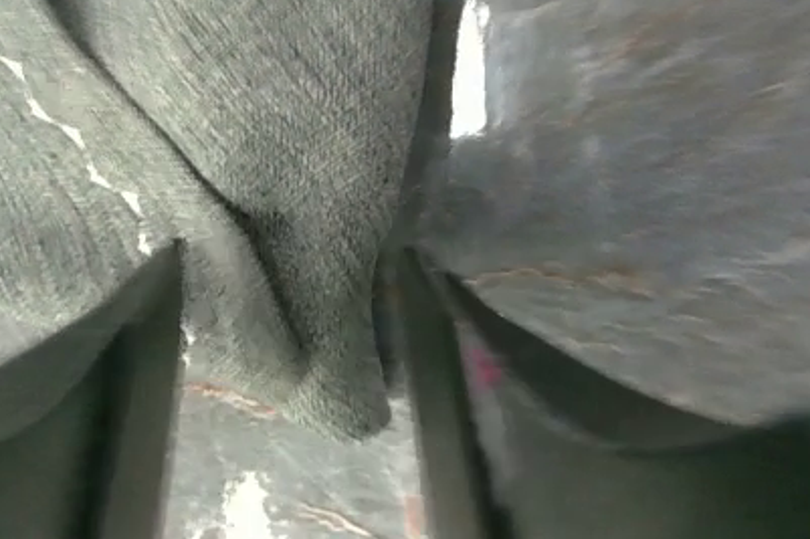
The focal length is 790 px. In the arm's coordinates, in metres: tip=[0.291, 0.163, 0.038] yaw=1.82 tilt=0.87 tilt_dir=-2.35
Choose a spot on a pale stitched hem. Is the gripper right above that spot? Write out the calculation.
Pale stitched hem: at (9, 61)
Going straight down, the gripper lands at: (315, 256)
Error right in the picture ≈ -0.085 m
Error up in the picture ≈ 0.037 m
Picture right, in the arm's axes = (cos(yaw), sin(yaw)) = (cos(1.82), sin(1.82)) = (-0.247, 0.969)
Picture up, in the arm's axes = (-sin(yaw), cos(yaw)) = (-0.969, -0.247)
Move = error right · picture right + error up · picture up = -0.085 · (-0.247, 0.969) + 0.037 · (-0.969, -0.247) = (-0.015, -0.092) m
Target = tip + move = (0.291, 0.163) + (-0.015, -0.092) = (0.276, 0.071) m
Distance to move = √((-0.015)² + (-0.092)²) = 0.093 m
Lined up (within 0.02 m)? 0.093 ≥ 0.02, so no
